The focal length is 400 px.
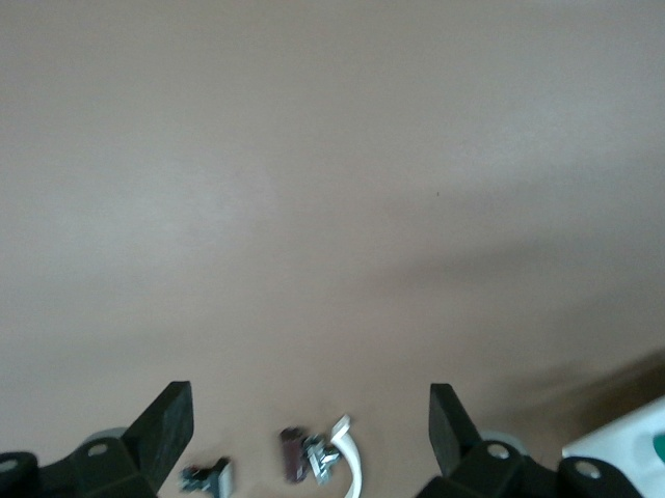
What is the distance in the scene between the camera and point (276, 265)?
495 mm

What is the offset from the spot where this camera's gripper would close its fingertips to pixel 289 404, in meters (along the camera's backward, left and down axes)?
(-0.355, 0.050, 0.133)

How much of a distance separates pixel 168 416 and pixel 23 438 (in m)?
0.56

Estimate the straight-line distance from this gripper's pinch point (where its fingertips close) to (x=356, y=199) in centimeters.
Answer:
34.8

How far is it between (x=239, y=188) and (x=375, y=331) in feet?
0.80

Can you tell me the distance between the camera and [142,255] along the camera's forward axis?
0.49 metres

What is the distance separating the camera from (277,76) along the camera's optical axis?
1.529 feet

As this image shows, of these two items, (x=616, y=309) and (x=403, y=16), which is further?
(x=616, y=309)

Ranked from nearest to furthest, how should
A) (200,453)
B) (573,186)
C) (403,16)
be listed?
(403,16)
(573,186)
(200,453)

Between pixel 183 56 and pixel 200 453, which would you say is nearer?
pixel 183 56

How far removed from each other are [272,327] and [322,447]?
17.0cm

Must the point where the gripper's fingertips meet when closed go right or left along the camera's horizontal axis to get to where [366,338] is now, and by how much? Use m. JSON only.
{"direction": "right", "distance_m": 0.049}

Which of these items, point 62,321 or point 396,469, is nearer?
point 62,321

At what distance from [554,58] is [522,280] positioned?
267 mm

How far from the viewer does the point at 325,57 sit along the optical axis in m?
0.46

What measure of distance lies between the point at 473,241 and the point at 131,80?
0.45m

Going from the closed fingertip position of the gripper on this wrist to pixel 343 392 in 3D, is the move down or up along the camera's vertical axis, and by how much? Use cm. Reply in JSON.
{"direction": "down", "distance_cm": 11.7}

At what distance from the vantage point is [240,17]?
17.99 inches

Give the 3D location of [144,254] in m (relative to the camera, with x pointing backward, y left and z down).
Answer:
(-0.491, 0.233, 0.002)

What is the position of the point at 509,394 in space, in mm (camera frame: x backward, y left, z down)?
(-523, -227, 185)

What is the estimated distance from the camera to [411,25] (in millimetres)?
461

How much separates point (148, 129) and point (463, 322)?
451 mm

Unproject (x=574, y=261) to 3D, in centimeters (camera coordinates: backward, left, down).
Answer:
(-50.2, -29.9, 1.1)

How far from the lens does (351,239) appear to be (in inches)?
19.41

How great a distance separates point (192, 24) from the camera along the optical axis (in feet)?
1.50

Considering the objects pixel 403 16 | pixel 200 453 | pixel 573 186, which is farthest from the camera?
pixel 200 453

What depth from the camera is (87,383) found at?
1.675 ft
